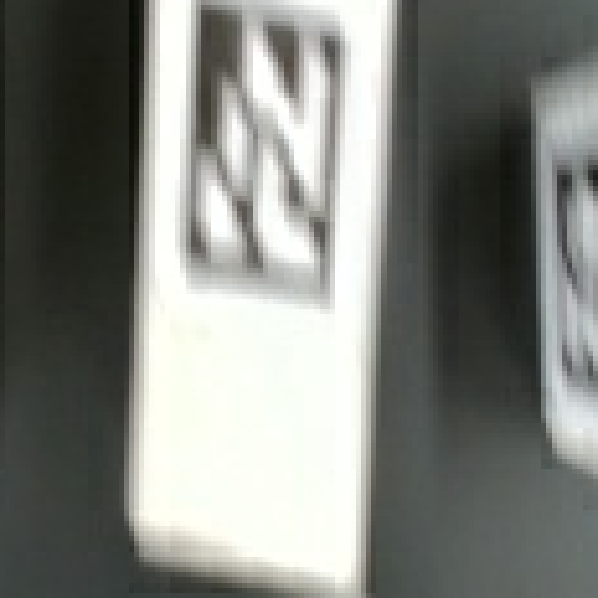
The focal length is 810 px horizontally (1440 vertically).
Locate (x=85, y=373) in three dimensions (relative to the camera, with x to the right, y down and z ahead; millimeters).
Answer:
(-35, 7, 130)

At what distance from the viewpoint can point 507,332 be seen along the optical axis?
5.48 inches

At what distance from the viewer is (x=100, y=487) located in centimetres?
13.0

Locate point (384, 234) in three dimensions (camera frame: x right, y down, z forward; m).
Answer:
(0.014, -0.006, 0.137)

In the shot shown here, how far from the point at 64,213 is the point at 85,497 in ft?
0.086

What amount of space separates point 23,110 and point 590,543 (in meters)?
0.102

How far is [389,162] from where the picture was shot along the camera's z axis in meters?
0.137

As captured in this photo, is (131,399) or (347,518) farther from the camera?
(131,399)

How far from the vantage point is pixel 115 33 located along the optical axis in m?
0.131

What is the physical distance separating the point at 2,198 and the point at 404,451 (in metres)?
0.070

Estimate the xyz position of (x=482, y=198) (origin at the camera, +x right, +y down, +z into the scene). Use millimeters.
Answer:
(30, -9, 139)

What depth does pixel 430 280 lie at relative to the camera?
0.138 metres

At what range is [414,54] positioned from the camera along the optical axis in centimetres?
13.8

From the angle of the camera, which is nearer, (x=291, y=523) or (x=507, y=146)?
(x=291, y=523)

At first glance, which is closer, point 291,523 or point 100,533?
point 291,523

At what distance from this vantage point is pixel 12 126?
12.9cm

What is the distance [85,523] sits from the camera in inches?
5.10

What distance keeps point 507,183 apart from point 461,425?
2.4cm

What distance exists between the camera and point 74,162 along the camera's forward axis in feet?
0.427

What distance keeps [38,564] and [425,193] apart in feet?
0.237
